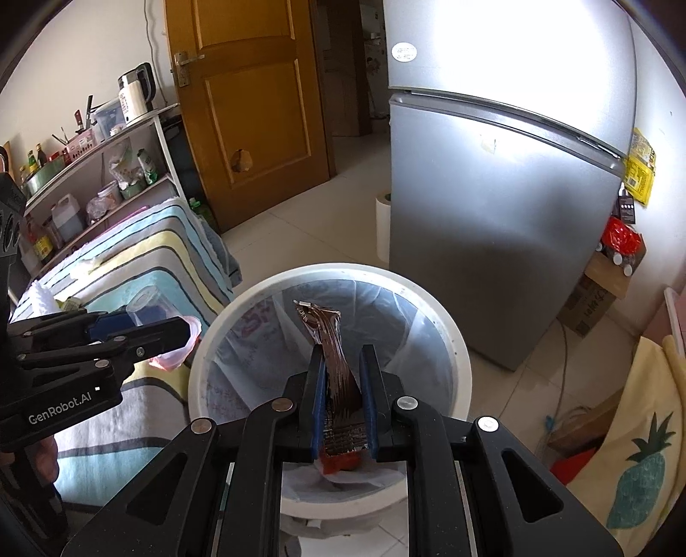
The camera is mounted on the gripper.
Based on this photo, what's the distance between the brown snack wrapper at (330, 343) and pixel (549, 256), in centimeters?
It comes to 46.1 cm.

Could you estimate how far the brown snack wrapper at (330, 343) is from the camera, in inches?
Somewhere near 4.4 in.

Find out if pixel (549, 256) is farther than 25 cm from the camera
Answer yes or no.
Yes.

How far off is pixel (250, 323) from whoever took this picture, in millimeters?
About 273 mm from the camera.

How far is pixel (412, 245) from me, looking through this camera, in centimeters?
It's 64.4 cm away.

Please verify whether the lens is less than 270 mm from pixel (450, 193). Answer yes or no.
No.

